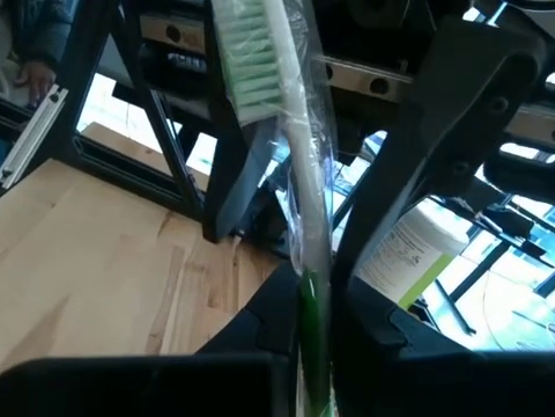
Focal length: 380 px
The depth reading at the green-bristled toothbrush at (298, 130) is 0.092 m.
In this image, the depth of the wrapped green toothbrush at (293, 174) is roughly 0.092 m.
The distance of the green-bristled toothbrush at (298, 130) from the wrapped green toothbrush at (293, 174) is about 0.011 m.
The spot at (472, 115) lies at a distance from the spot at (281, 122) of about 0.062 m.
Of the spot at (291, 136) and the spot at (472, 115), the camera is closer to the spot at (291, 136).
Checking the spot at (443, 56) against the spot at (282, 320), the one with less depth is the spot at (282, 320).
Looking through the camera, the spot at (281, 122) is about 0.094 m away.
